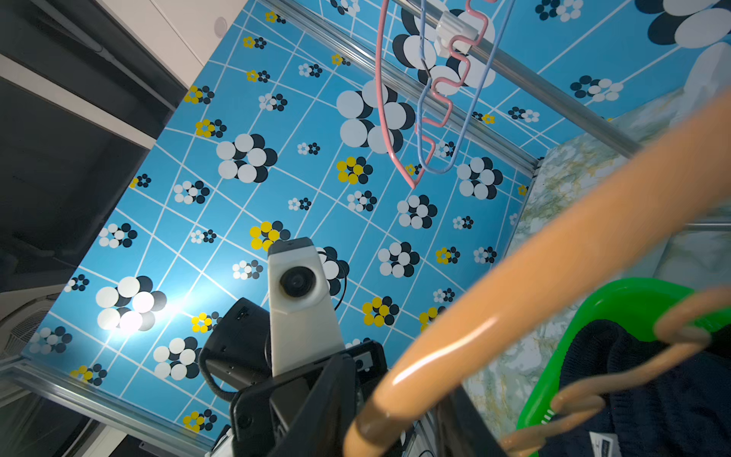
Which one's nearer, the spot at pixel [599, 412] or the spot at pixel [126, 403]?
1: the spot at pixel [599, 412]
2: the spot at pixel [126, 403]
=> 1
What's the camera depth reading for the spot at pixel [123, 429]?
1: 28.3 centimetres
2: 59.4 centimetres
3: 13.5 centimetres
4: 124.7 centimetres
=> 2
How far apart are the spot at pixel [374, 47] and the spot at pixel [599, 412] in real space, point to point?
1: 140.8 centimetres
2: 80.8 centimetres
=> 2
